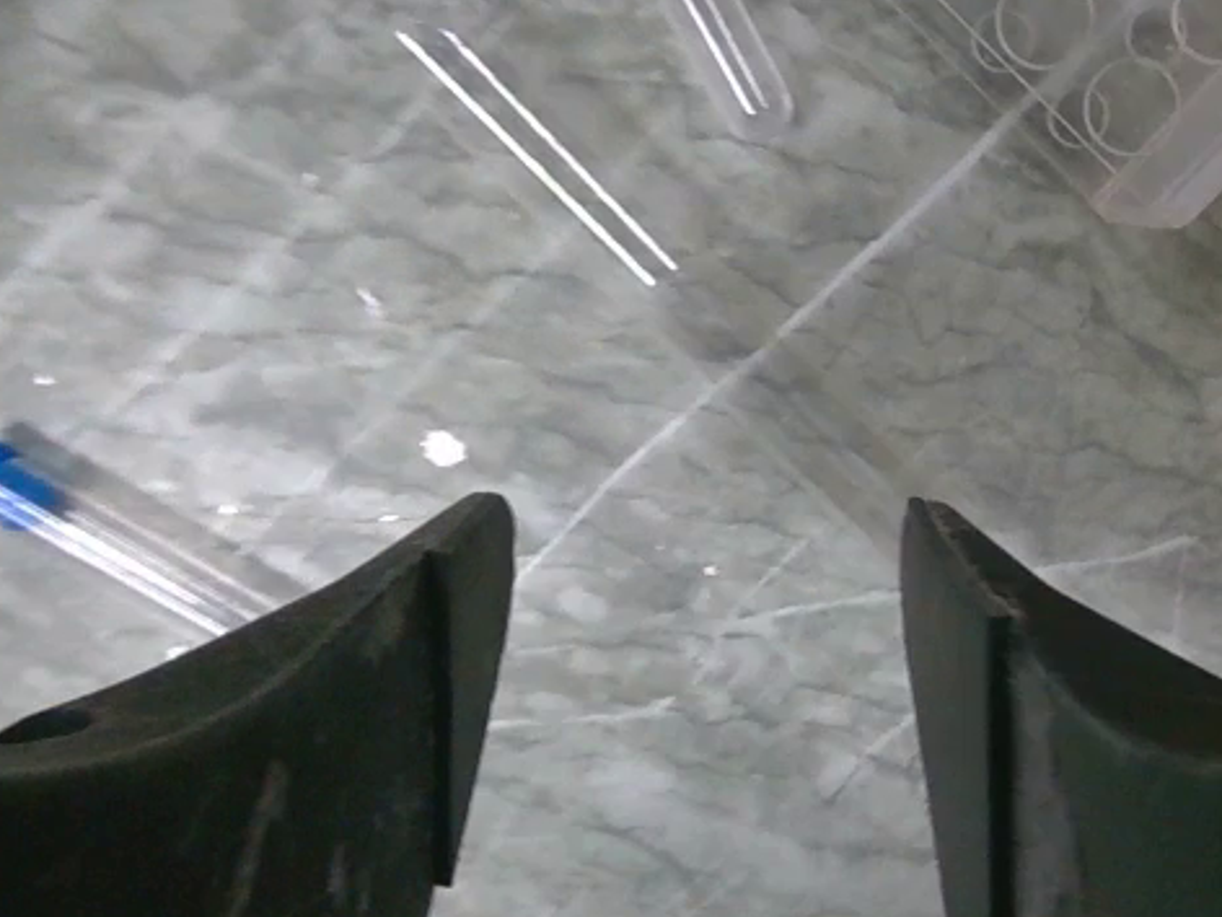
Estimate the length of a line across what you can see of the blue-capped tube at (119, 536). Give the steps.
True span ≈ 1.8 cm
Edge pixels: (101, 572), (142, 493)
Apparent span = √((142 - 101)² + (572 - 493)²) = 89 px
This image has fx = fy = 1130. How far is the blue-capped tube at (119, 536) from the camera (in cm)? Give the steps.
Depth = focal length · true span / apparent span = 1130 · 1.8 / 89 = 22.9 cm
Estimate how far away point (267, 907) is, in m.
0.07
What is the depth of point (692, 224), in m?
0.20
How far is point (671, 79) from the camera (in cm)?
20.2
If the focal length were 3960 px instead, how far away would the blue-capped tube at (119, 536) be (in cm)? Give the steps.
Depth = focal length · true span / apparent span = 3960 · 1.8 / 89 = 80.1 cm
